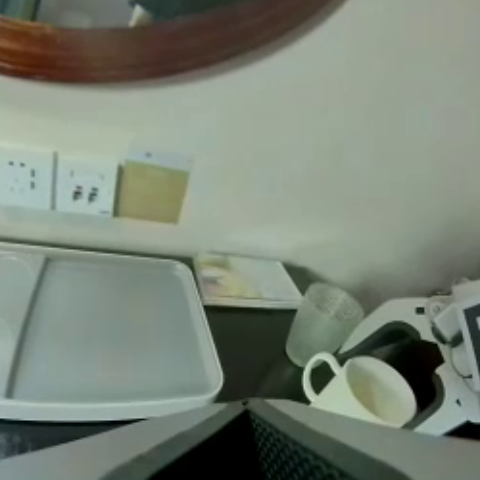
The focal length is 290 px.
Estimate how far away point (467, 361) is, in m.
0.17
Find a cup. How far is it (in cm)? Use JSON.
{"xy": [325, 319], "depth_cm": 33.7}
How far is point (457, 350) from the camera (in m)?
0.18
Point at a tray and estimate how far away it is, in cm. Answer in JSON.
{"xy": [24, 333], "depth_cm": 25.1}
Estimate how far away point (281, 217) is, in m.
0.55
